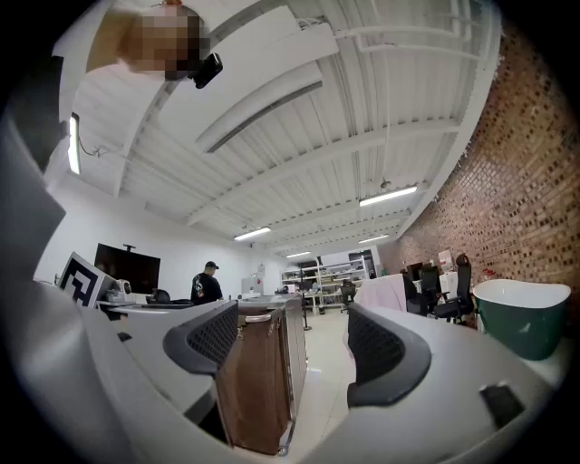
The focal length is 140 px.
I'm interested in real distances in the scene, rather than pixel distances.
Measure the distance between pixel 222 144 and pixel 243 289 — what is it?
4.21 meters

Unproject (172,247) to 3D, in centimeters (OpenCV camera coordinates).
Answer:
(-286.3, 37.5, 264.7)

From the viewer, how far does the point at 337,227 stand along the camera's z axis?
4685 millimetres

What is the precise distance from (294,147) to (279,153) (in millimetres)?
230

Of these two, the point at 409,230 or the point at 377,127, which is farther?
the point at 409,230

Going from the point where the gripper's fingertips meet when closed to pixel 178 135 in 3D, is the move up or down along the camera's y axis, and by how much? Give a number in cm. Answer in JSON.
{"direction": "up", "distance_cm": 106.6}

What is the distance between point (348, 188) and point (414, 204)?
257.7cm

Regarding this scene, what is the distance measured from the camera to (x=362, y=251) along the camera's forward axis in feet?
17.40

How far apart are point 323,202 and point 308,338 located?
312.7cm

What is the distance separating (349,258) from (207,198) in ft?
17.47

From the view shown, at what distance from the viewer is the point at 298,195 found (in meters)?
2.79

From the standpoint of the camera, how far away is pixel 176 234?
279.1cm

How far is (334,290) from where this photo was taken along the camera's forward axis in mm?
5530

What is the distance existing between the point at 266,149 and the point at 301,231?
3303 millimetres

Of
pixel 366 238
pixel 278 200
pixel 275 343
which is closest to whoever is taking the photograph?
pixel 275 343

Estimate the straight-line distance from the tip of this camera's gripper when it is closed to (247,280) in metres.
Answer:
4.65

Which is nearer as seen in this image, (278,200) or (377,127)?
(377,127)

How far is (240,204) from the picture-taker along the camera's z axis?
288.8 cm

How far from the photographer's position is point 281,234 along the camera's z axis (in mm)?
4823

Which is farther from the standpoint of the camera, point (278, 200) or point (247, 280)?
point (247, 280)

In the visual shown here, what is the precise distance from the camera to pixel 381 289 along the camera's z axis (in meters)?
0.69

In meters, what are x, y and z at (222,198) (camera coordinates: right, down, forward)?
(-1.366, -0.655, 2.469)

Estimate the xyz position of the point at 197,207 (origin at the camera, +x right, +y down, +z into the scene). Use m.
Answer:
(-2.208, -0.565, 2.776)

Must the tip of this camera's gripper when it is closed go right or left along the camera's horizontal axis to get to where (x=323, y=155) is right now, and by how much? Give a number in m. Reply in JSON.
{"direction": "right", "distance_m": 0.441}

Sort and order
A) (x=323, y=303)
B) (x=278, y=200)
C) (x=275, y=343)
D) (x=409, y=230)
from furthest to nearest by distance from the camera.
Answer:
(x=323, y=303) > (x=409, y=230) > (x=278, y=200) > (x=275, y=343)

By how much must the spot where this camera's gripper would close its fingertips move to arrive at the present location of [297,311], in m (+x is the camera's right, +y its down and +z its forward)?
(0.059, 0.678, 1.050)

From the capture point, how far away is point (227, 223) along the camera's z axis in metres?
3.63
